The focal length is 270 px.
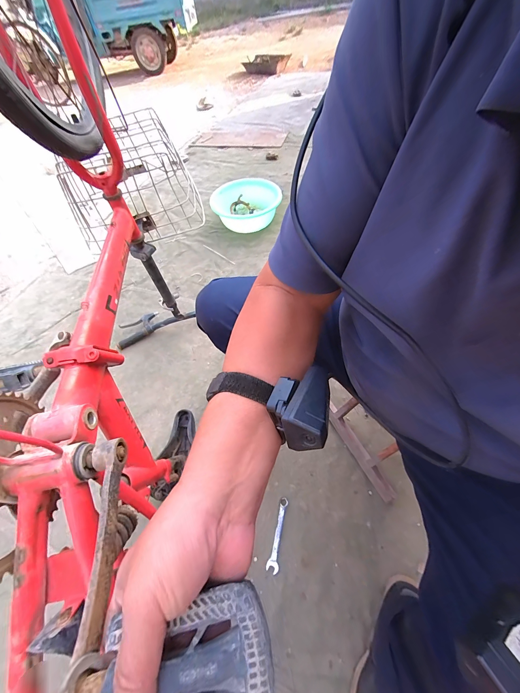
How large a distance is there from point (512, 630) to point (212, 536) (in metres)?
0.201

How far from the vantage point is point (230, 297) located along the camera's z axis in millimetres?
529

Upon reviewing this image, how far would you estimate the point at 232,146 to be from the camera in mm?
1849

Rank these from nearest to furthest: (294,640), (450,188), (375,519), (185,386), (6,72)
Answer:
(450,188), (6,72), (294,640), (375,519), (185,386)

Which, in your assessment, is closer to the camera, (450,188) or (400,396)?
(450,188)

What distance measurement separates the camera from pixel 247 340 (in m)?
0.251

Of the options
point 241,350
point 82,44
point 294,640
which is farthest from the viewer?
point 294,640

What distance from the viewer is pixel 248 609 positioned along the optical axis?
165 millimetres

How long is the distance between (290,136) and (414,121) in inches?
83.20

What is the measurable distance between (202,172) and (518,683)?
2.157 meters

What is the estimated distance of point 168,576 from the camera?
150 millimetres

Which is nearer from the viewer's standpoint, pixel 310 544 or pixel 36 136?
pixel 36 136

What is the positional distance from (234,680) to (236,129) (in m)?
2.617

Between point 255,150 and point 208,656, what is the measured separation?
222.6cm

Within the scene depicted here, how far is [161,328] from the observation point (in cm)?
101.4

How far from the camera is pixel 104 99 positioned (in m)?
0.571

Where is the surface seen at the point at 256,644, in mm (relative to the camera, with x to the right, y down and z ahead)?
(-2, 176, 157)

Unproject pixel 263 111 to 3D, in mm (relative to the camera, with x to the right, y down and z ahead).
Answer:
(24, -1832, 2071)

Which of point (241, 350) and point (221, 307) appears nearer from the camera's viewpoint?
point (241, 350)

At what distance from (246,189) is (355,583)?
1.604 metres

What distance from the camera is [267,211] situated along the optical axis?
125.4 cm

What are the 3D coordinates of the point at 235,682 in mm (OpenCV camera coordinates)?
(-14, 192, 151)

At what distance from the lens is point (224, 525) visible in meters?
0.181
